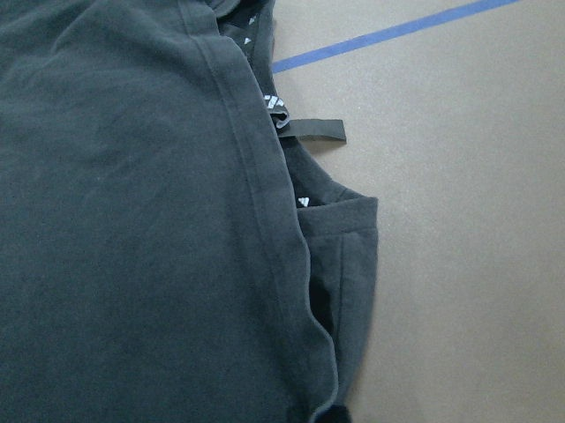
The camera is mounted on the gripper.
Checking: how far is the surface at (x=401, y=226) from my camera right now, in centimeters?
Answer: Estimated at 20 centimeters.
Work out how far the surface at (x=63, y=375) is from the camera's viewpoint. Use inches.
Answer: Estimated at 7 inches.
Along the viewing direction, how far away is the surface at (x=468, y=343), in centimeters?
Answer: I'd estimate 17 centimeters.
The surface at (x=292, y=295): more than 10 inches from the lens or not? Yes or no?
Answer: No.
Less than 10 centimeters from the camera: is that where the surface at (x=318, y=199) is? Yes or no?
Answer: No.
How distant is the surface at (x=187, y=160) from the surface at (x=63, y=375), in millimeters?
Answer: I'd say 120 millimeters.
